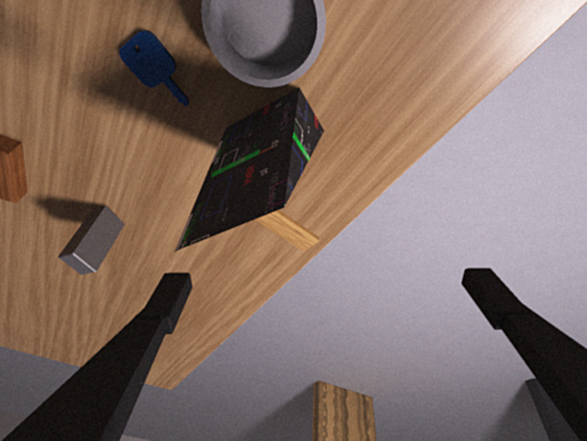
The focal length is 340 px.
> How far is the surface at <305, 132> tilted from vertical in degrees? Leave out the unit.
0
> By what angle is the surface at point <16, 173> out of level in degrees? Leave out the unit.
89
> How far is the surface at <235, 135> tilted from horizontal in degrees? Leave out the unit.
90
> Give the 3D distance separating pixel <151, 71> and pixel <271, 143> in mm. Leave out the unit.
96
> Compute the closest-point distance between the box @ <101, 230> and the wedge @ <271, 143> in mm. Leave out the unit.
140
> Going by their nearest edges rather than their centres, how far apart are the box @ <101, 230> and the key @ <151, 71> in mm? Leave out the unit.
129
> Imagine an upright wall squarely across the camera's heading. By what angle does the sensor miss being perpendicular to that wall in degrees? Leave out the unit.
44
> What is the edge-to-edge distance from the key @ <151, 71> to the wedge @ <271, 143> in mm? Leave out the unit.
28
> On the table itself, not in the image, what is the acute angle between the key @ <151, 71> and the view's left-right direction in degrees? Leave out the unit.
58
